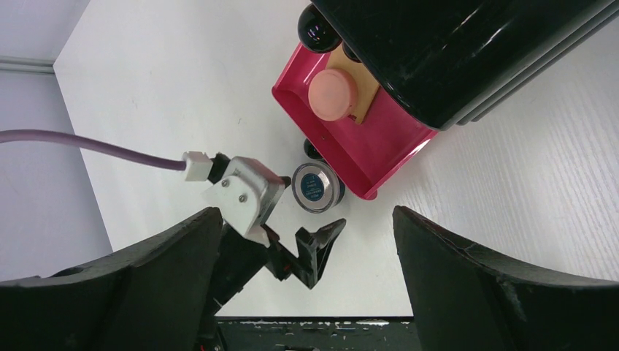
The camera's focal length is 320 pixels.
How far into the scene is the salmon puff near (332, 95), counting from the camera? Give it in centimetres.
33.2 cm
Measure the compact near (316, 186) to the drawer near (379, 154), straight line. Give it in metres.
0.084 m
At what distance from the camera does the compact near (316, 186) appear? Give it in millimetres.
378 mm
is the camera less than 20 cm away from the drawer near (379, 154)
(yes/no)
no
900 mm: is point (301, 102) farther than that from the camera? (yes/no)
no
